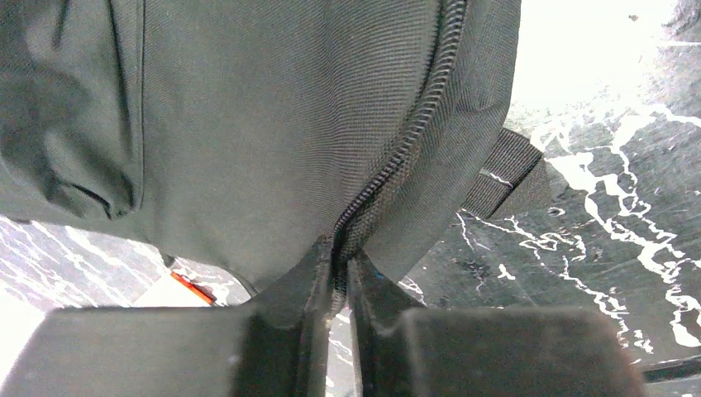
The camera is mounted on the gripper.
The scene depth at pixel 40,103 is two hundred seven millimetres.
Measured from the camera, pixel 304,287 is ninety millimetres away.
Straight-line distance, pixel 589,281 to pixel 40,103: three hundred fifty-eight millimetres.
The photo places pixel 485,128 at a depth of one hundred seventy-eight millimetres.
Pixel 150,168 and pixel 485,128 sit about two hundred eighteen millimetres from each other.
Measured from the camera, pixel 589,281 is two hundred thirty-three millimetres away.
